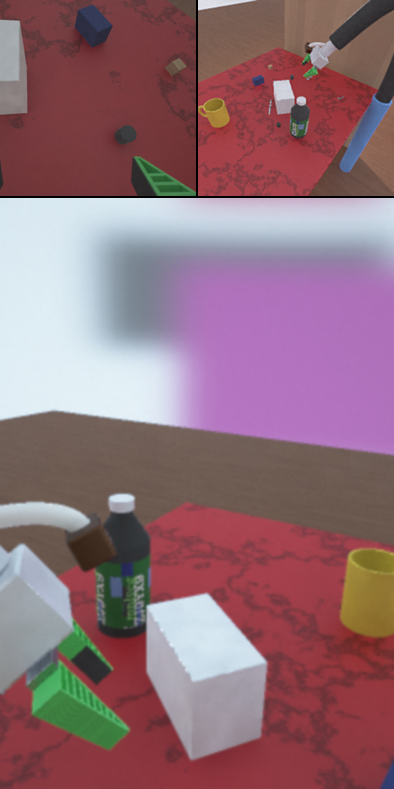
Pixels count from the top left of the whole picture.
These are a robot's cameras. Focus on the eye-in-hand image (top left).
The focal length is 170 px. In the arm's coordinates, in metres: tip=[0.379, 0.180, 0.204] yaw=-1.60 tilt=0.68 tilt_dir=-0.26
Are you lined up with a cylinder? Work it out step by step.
Cylinder: pixel (125, 134)
Where the gripper would land, going straight down: (54, 173)
Gap right in the image ≈ 0.086 m
Gap up in the image ≈ 0.042 m
Image right, in the arm's axes = (cos(yaw), sin(yaw)) = (cos(-1.60), sin(-1.60)) = (-0.029, -1.000)
Image up, in the arm's axes = (-sin(yaw), cos(yaw)) = (1.000, -0.029)
Move = gap right × image right + gap up × image up = 0.086 × (-0.029, -1.000) + 0.042 × (1.000, -0.029) = (0.040, -0.087) m
Target = tip + move = (0.379, 0.180) + (0.040, -0.087) = (0.419, 0.093) m
Distance to move = √(0.040² + (-0.087)²) = 0.096 m
Lined up (within 0.02 m)? 0.096 ≥ 0.02, so no
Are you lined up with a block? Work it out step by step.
Block: pixel (92, 26)
Where the gripper would land, going straight down: (54, 173)
Gap right in the image ≈ 0.050 m
Gap up in the image ≈ 0.209 m
Image right, in the arm's axes = (cos(yaw), sin(yaw)) = (cos(-1.60), sin(-1.60)) = (-0.029, -1.000)
Image up, in the arm's axes = (-sin(yaw), cos(yaw)) = (1.000, -0.029)
Move = gap right × image right + gap up × image up = 0.050 × (-0.029, -1.000) + 0.209 × (1.000, -0.029) = (0.208, -0.056) m
Target = tip + move = (0.379, 0.180) + (0.208, -0.056) = (0.587, 0.124) m
Distance to move = √(0.208² + (-0.056)²) = 0.215 m
Lined up (within 0.02 m)? 0.215 ≥ 0.02, so no
